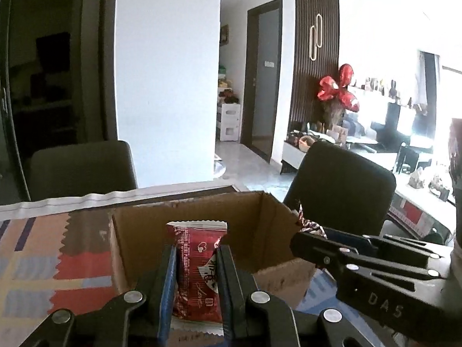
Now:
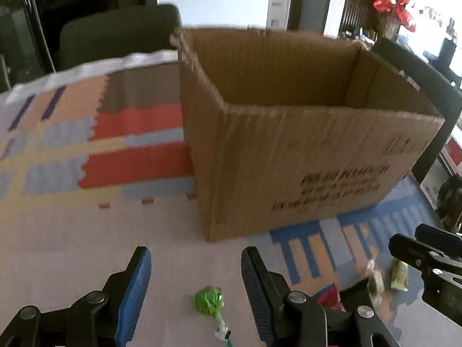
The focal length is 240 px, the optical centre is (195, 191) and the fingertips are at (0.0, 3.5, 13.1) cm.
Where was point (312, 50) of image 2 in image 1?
[221, 207]
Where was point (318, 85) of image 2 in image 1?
[228, 233]
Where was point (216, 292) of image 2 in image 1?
out of view
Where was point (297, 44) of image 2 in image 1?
[206, 206]
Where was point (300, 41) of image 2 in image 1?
[209, 202]
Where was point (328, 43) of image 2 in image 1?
[236, 197]
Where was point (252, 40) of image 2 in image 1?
[165, 216]
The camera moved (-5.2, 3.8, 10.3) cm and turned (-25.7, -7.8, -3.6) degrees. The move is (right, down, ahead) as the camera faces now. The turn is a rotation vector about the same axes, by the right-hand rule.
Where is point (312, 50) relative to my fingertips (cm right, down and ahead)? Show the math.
Match in image 1: (221, 207)
Lens distortion: too large to triangulate
Estimated depth ≈ 21.0 cm
Right of the camera ≈ 13.1 cm
Down from the camera ≈ -15.8 cm
From the fingertips = (right, down, depth) − fingertips = (13.1, -15.8, 21.0) − (0.0, 3.5, 13.1) = (13.1, -19.3, 7.9) cm
Between the fingers? no
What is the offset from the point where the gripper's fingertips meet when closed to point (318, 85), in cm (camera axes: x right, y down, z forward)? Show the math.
Match in image 1: (228, 233)
Lens distortion: too large to triangulate
Estimated depth ≈ 25.1 cm
Right of the camera ≈ 15.4 cm
Down from the camera ≈ -13.3 cm
From the fingertips = (right, down, depth) − fingertips = (15.4, -13.3, 25.1) − (0.0, 3.5, 13.1) = (15.4, -16.8, 12.0) cm
Between the fingers? no
